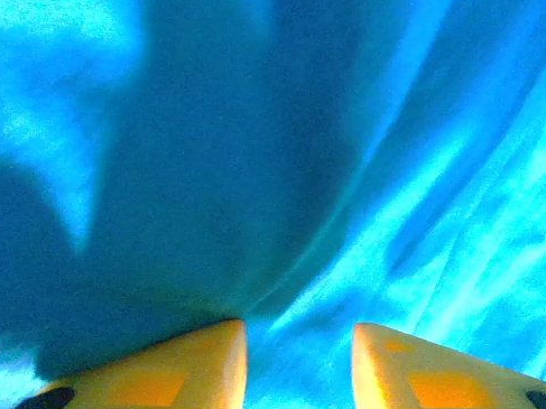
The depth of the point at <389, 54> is 7 centimetres.
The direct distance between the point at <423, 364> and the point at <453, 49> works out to 6 centimetres.
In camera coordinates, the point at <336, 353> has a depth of 11 centimetres.
